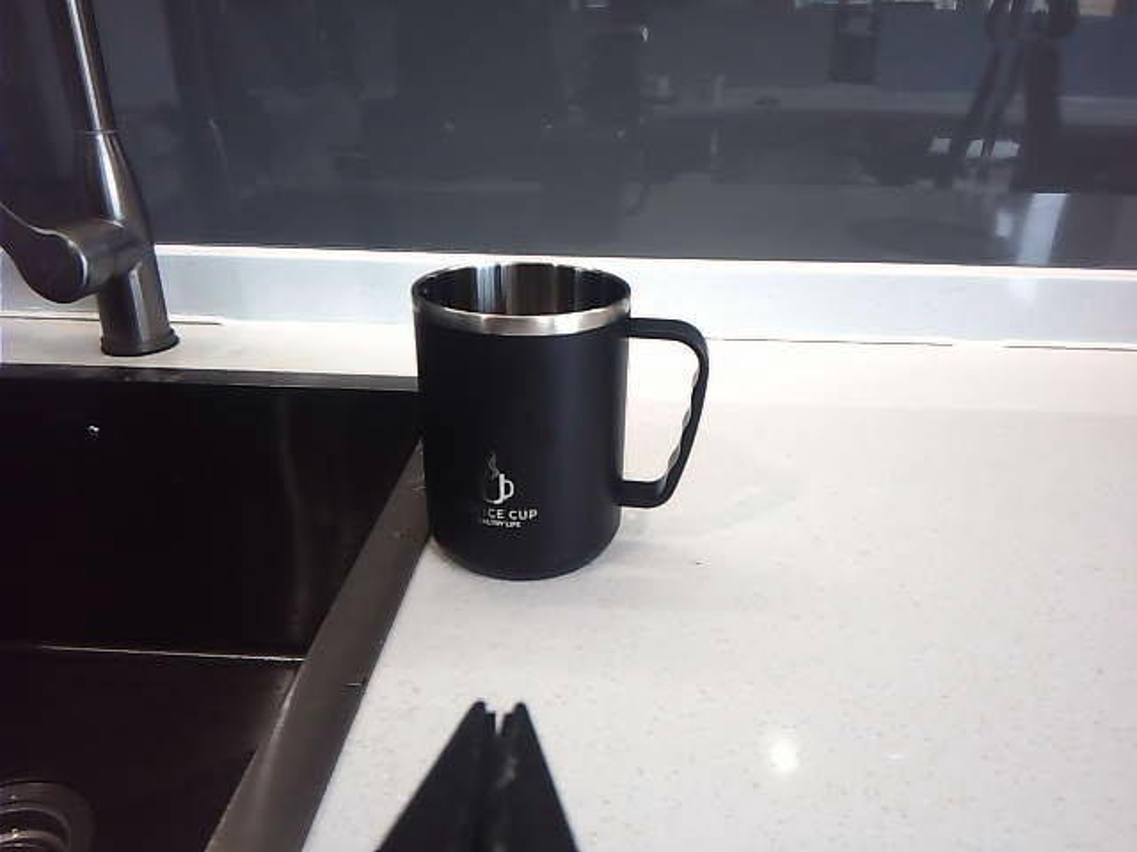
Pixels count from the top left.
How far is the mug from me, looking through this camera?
11.4 in
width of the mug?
4.4 in
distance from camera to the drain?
9.0 in
